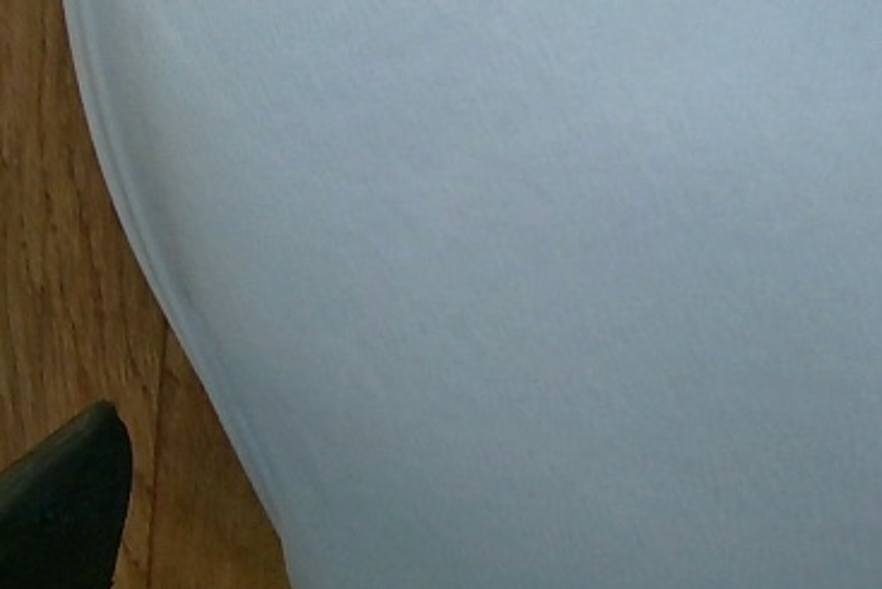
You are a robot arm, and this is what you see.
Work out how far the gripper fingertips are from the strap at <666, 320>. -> approx. 4.1 cm
